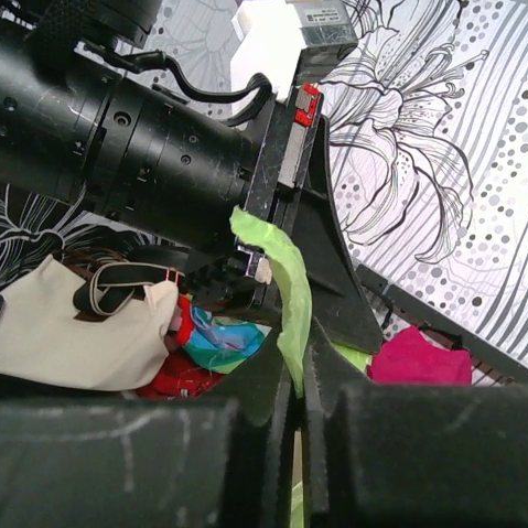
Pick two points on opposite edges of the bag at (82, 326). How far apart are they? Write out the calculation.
Physical size ≈ 24.6 cm
Edges: (2, 310), (163, 343)
Size in the image = sqrt((163 - 2)^2 + (343 - 310)^2) = 164 px
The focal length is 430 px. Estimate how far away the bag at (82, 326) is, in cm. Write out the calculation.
Distance from the camera = focal length * physical size / size in the image = 430 * 24.6 / 164 = 64.5 cm
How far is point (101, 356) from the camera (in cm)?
63.1
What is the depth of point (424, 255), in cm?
74.9
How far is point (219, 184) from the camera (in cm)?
18.0
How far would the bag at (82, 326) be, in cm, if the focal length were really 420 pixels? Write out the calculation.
Distance from the camera = focal length * physical size / size in the image = 420 * 24.6 / 164 = 63.0 cm
